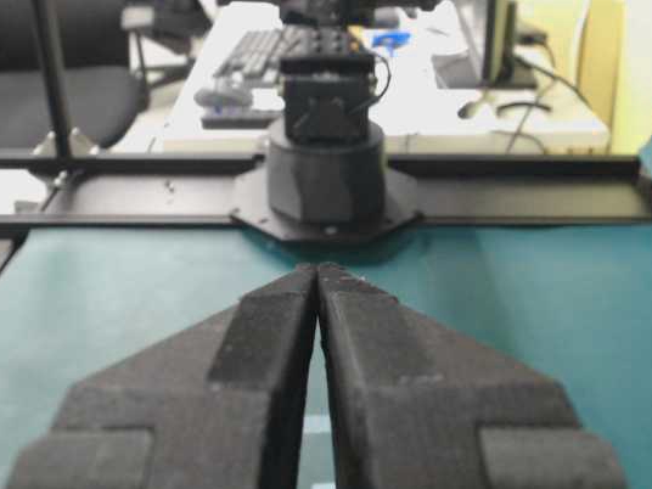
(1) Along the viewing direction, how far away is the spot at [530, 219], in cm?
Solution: 70.4
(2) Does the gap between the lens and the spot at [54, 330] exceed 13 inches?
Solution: yes
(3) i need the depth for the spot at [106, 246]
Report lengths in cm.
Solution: 66.2
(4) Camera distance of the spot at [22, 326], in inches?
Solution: 22.2
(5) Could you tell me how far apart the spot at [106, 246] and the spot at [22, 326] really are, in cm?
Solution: 11.8
